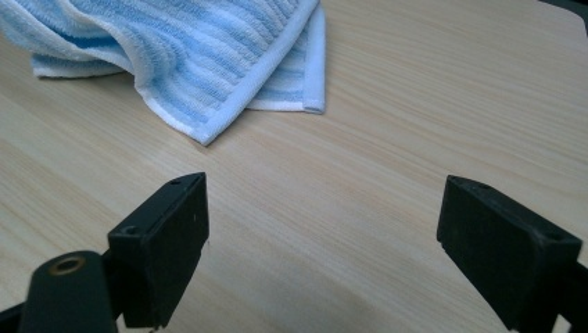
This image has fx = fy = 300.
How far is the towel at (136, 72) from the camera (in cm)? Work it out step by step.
Real size ≈ 18.2 cm
Endpoints: (33, 72), (325, 72)
Size in the image = 325 − 33 = 292 px
Distance from the camera = focal length × real size ÷ size in the image = 300 × 18.2 ÷ 292 = 18.7 cm
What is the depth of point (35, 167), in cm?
14.7
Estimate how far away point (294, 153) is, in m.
0.172
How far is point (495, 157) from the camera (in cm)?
19.1
